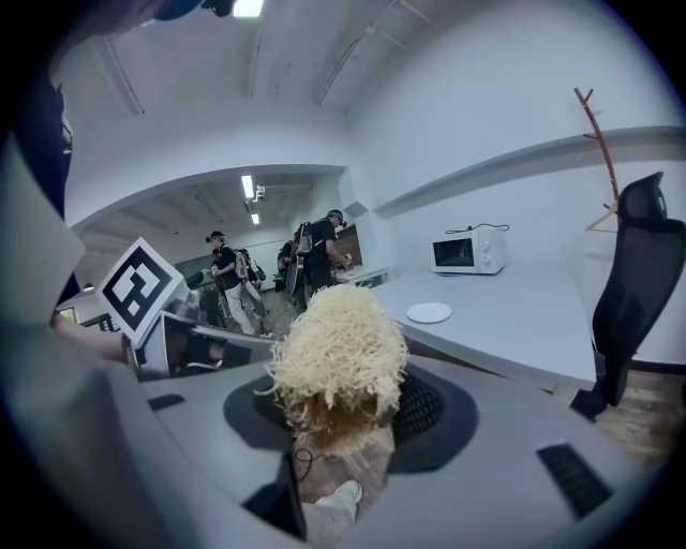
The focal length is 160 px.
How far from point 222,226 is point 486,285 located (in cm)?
630.4

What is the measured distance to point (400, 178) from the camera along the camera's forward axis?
1.44 meters

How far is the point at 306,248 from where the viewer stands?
160.2 centimetres

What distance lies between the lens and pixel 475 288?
0.61m

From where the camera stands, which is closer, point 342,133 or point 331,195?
point 342,133

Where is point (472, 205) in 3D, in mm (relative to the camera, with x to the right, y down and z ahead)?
(989, -540, 1040)

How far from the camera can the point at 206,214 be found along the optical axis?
415.3 cm

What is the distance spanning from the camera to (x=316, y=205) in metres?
3.46

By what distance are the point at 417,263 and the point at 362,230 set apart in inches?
33.58

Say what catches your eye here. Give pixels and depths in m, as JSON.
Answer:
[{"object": "plate", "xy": [429, 312], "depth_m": 0.513}]

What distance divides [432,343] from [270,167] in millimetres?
2011

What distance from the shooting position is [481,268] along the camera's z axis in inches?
28.70

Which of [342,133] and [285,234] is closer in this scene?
[342,133]

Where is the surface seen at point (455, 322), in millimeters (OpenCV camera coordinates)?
(321, 146, 420)

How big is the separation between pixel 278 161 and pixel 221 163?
1.909 feet

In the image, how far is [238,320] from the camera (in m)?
2.26

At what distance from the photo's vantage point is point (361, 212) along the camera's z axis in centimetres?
206.4

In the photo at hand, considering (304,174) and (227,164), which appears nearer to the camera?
(227,164)
